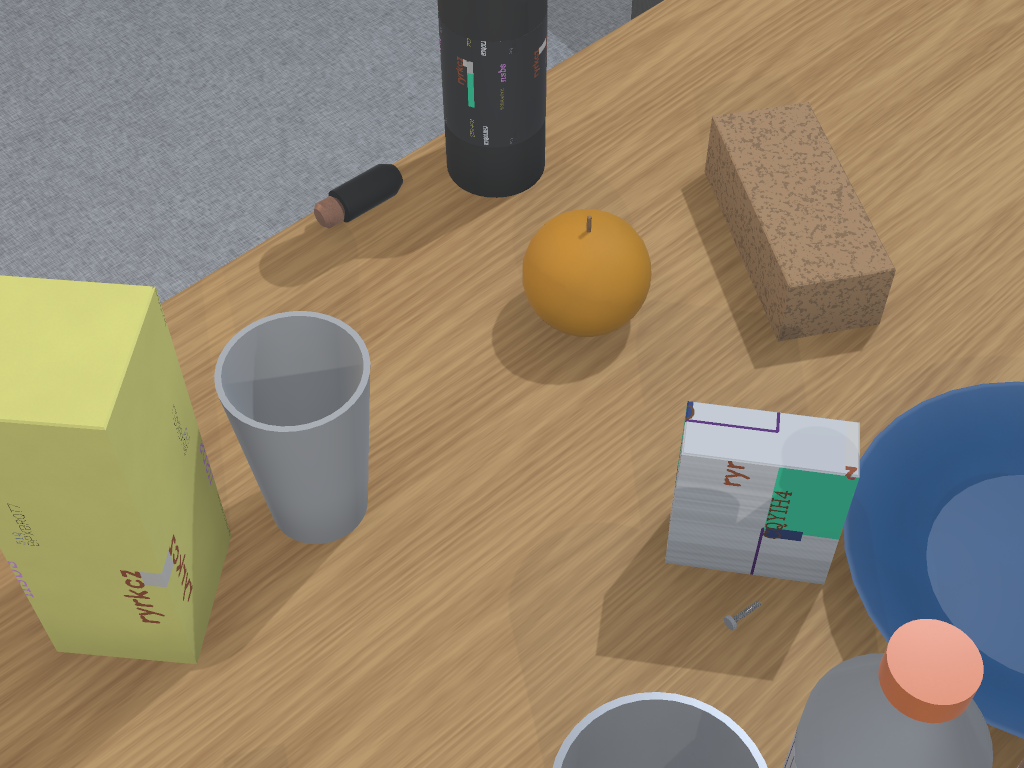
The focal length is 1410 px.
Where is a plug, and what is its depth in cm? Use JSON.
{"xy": [359, 195], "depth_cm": 81.7}
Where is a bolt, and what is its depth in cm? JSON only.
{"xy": [736, 618], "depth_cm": 65.8}
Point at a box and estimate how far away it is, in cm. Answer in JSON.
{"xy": [104, 472], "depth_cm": 53.0}
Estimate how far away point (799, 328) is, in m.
0.764
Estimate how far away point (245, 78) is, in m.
2.197
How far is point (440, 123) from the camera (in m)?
2.129
